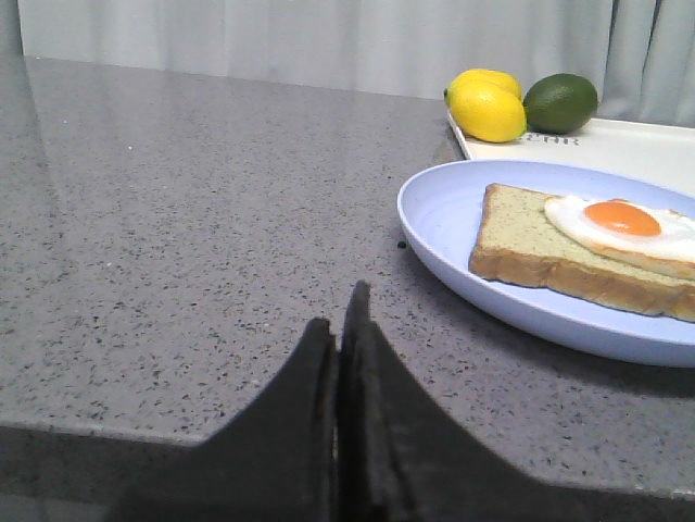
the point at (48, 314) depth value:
24 centimetres
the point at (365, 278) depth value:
30 centimetres
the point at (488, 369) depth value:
24 centimetres
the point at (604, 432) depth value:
21 centimetres
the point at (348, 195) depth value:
41 centimetres
